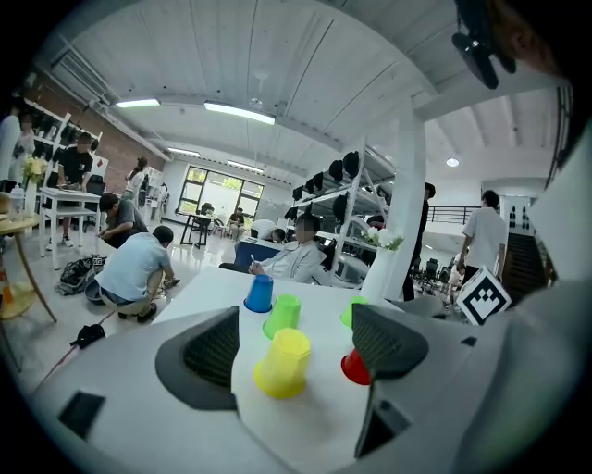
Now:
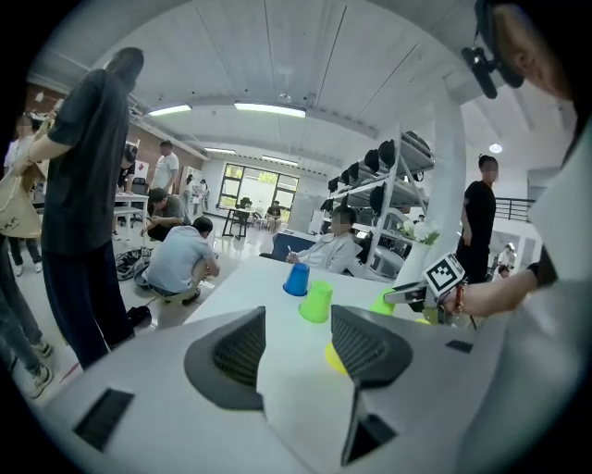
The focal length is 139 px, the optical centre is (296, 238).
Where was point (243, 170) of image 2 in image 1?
[207, 174]
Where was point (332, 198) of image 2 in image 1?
[296, 206]
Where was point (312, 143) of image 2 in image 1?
[278, 151]
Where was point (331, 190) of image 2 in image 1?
[295, 198]
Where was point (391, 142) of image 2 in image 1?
[356, 153]
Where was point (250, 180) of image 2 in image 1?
[213, 185]
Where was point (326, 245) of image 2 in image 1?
[290, 253]
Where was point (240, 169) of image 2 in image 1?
[204, 173]
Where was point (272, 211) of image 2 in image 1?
[235, 218]
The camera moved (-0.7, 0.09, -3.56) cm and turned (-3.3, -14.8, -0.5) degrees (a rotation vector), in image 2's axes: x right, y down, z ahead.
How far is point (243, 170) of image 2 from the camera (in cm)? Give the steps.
In image 1: (207, 174)
Lens distortion: too large to triangulate
Estimated depth: about 451.2 cm
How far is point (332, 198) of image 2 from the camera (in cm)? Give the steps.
In image 1: (296, 206)
Lens distortion: small
With the camera's turn undone = (296, 206) rotated by (3.3, 14.8, 0.5) degrees = (333, 196)
Shift in y = 196 - 198 = -2 px, too small to triangulate
Estimated depth: about 237.5 cm
